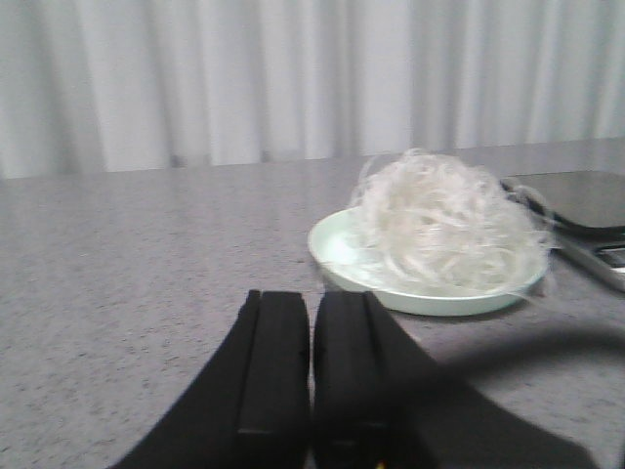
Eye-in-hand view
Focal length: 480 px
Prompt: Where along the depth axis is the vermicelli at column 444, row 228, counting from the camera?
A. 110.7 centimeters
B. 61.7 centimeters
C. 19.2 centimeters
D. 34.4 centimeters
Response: D. 34.4 centimeters

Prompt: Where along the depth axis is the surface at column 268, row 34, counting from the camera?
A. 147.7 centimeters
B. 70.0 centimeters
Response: B. 70.0 centimeters

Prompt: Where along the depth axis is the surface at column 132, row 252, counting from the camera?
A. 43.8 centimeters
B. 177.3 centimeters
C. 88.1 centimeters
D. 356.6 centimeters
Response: A. 43.8 centimeters

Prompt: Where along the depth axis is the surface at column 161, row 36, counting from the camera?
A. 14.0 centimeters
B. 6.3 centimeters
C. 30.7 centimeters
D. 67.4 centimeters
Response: D. 67.4 centimeters

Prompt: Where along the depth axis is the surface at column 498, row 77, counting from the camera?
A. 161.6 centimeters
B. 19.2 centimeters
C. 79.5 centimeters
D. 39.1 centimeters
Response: C. 79.5 centimeters

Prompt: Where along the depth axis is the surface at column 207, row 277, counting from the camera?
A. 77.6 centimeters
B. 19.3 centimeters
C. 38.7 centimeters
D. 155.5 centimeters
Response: C. 38.7 centimeters

